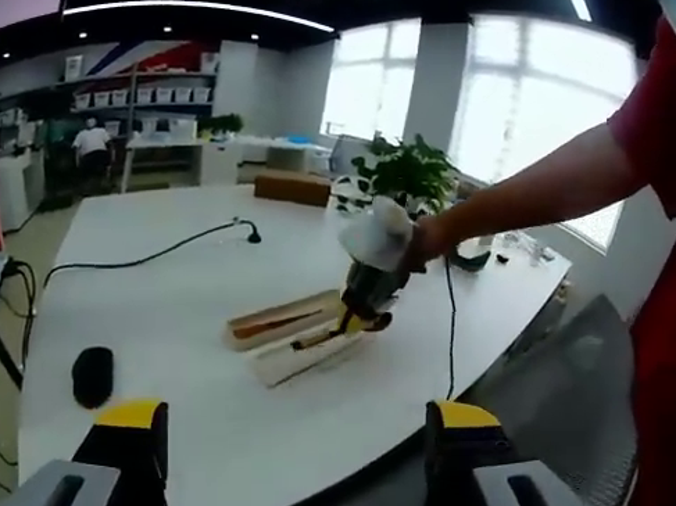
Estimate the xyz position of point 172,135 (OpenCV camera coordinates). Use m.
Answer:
(-1.937, -1.461, 2.938)

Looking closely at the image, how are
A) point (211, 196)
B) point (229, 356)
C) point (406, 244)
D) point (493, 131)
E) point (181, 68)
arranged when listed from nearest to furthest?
point (406, 244) < point (229, 356) < point (211, 196) < point (493, 131) < point (181, 68)

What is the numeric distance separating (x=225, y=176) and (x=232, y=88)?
3251 mm

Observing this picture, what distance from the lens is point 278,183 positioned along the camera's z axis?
111.3 centimetres

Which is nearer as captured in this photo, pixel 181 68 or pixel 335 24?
pixel 335 24

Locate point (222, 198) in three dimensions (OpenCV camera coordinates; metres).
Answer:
(-0.431, -0.209, 1.041)

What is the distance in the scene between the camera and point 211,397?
31.9 cm

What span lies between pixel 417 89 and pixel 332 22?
94.47 inches

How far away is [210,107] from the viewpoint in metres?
4.817

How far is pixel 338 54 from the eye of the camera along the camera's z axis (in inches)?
163.95

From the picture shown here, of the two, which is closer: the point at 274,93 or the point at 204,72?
the point at 204,72

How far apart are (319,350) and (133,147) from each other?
3218 millimetres

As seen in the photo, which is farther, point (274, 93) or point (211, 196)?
point (274, 93)

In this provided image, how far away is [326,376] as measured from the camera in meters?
0.401

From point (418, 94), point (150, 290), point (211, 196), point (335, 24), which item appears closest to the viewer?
point (150, 290)

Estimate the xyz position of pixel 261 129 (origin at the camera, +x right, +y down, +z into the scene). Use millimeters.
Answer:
(-1527, -2585, 5595)

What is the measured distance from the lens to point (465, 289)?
0.757m

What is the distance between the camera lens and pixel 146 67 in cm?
389.9

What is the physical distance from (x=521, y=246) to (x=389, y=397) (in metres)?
1.387

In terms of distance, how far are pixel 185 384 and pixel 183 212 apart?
0.685 meters

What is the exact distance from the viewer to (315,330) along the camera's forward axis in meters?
0.486

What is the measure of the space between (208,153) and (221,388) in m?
3.018

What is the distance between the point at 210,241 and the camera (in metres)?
0.708
